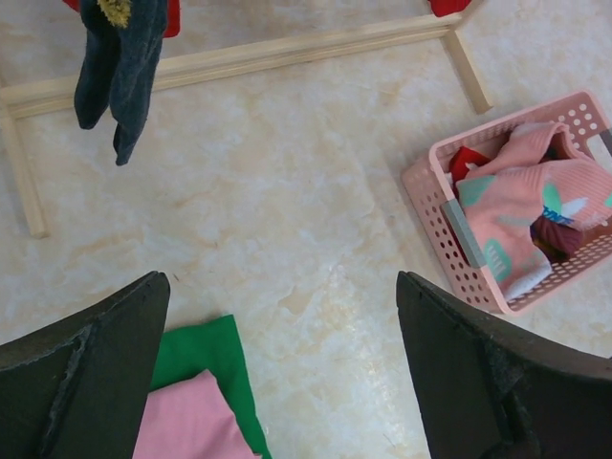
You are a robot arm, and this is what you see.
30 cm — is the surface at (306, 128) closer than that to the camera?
No.

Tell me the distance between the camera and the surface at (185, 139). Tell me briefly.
Close to 46.8 cm.

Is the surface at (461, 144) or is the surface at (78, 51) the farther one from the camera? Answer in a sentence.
I think the surface at (461, 144).

